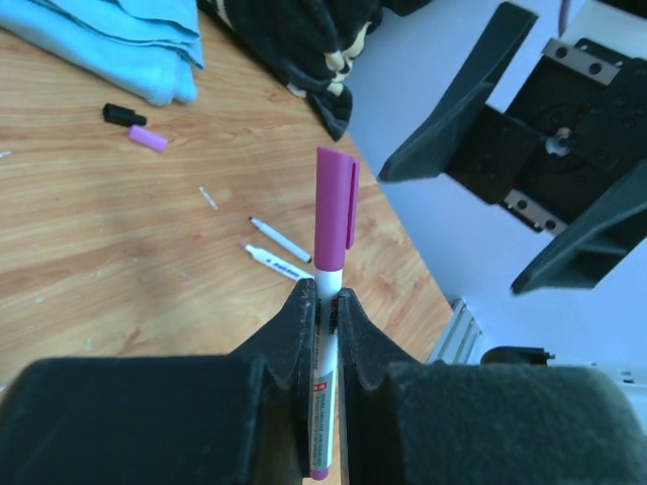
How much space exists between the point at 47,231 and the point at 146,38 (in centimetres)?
21.2

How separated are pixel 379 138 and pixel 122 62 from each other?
1.570ft

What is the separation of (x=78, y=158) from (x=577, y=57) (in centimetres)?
33.5

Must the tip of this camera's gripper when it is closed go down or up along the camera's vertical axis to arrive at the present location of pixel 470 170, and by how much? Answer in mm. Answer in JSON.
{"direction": "up", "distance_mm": 66}

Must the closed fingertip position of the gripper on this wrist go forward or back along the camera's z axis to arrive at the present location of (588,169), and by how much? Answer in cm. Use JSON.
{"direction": "forward", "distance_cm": 6.6}

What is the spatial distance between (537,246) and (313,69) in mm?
462

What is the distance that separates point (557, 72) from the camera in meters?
0.219

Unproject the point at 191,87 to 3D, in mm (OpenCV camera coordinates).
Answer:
(-137, -157, 387)

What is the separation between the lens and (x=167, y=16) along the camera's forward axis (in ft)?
1.230

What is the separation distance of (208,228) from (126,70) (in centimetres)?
15.3

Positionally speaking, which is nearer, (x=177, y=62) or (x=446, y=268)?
(x=177, y=62)

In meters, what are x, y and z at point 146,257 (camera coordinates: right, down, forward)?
(-0.140, 0.008, 0.300)

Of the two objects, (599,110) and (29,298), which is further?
(29,298)

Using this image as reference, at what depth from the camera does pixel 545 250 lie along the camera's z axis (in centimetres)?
16.8

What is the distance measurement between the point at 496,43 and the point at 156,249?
0.891 feet

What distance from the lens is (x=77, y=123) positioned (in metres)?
0.306

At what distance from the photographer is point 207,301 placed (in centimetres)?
32.4

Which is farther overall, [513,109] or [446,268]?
[446,268]

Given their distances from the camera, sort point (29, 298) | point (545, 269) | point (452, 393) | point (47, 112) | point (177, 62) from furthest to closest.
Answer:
point (177, 62) → point (47, 112) → point (29, 298) → point (545, 269) → point (452, 393)

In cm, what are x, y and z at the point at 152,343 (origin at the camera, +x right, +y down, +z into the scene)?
(-12.4, 6.8, 27.4)

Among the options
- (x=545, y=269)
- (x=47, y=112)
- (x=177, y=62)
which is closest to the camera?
(x=545, y=269)

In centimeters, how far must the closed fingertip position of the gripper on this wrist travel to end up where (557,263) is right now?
10.3

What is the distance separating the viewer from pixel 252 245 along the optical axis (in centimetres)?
39.2

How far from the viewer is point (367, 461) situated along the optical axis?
6.1 cm

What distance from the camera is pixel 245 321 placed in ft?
1.123

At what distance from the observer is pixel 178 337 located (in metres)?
0.290

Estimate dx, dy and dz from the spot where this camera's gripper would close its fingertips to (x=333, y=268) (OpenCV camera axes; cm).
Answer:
(0.2, -1.1, -1.2)
